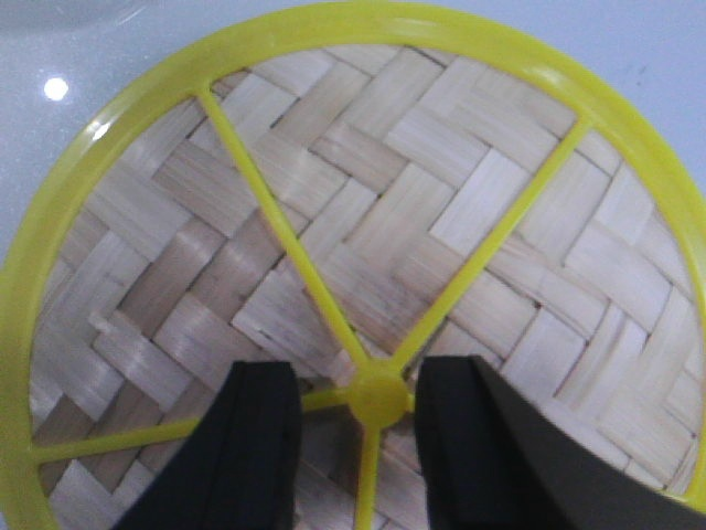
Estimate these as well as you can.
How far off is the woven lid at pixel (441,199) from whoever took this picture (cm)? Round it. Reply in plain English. The camera sees the woven lid at pixel (441,199) at a depth of 15 centimeters.
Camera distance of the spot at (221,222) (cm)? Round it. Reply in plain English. The distance between the lens and the spot at (221,222) is 15 centimeters.
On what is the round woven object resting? It is resting on a pale, bluish-grey surface.
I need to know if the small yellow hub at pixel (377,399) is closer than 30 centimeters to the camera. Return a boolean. true
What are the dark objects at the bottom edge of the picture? Black gripper fingers
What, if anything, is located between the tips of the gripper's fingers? A yellow hub where several spokes meet is between the fingertips.
